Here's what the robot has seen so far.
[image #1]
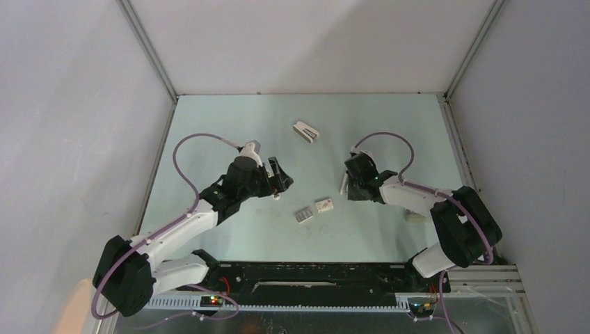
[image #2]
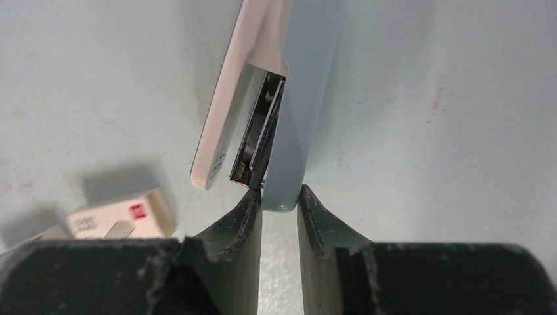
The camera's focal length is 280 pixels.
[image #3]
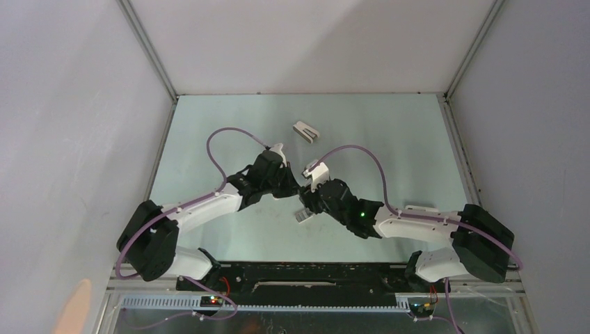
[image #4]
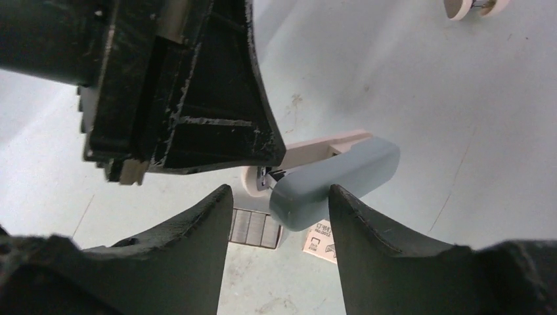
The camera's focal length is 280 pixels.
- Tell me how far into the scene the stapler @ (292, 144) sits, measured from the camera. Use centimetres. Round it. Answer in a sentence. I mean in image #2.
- The stapler @ (292, 144) is at a depth of 12 cm.
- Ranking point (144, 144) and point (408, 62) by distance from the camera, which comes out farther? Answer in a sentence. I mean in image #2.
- Comparing how far point (144, 144) and point (408, 62) are from the camera, the farther is point (144, 144).
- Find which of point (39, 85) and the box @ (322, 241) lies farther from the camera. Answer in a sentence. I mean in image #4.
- Between the box @ (322, 241) and point (39, 85), the one that lies farther from the camera is point (39, 85).
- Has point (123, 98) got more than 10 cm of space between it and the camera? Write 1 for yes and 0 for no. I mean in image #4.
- 0
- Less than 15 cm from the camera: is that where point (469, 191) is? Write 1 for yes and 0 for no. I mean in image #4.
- 0
